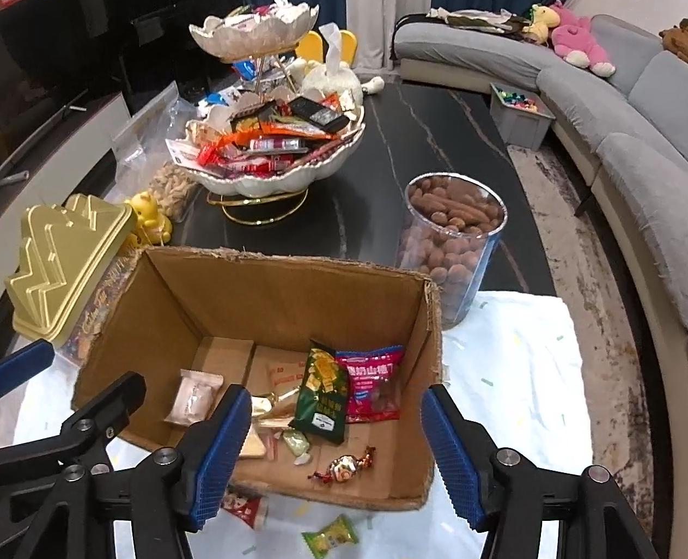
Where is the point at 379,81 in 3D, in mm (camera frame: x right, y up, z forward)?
(91, 501, 741)

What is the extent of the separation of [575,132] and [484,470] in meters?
1.453

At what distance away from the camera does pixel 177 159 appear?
1.286ft

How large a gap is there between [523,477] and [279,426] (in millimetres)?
248

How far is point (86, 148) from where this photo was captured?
1.047m

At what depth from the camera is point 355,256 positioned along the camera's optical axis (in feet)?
1.419

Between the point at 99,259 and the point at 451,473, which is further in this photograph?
the point at 99,259

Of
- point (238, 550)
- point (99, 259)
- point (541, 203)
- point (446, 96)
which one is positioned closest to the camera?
point (238, 550)

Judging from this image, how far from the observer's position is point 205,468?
0.231ft

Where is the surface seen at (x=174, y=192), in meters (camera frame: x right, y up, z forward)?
(-0.283, 0.150, 0.502)

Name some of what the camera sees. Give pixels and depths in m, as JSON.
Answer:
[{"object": "red snack packet", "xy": [244, 510], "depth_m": 0.233}, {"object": "two-tier shell-shaped snack stand", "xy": [272, 143], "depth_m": 0.397}, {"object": "open cardboard box", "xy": [277, 290], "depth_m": 0.257}, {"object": "gold-lidded tin", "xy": [65, 262], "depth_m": 0.275}, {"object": "red-pink bag", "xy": [372, 380], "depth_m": 0.276}, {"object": "green candy", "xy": [330, 538], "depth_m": 0.223}]

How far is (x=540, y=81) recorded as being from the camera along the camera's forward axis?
1221 millimetres

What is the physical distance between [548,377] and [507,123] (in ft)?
4.535

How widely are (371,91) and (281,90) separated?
12.93 inches

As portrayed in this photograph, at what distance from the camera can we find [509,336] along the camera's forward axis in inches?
13.69

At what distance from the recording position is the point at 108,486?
0.060 metres

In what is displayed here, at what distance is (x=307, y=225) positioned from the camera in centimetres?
47.1

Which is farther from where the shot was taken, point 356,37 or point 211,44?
point 356,37
